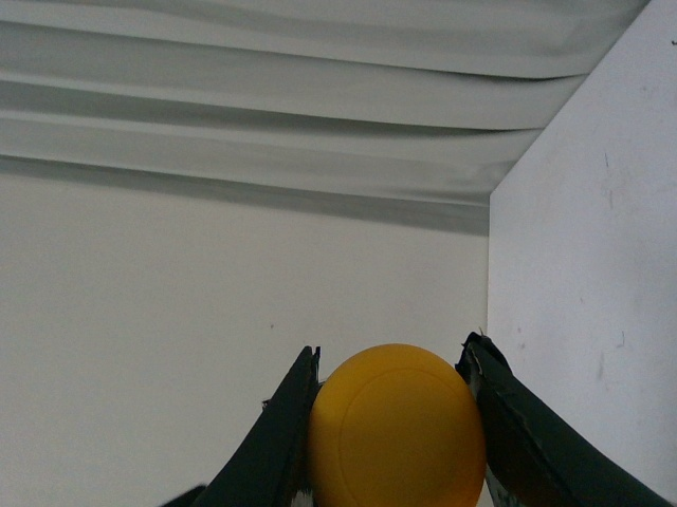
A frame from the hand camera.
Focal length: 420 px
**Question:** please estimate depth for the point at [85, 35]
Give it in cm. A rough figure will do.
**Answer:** 49 cm

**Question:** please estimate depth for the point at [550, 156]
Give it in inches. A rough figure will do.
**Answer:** 25 in

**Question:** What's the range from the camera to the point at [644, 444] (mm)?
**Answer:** 389 mm

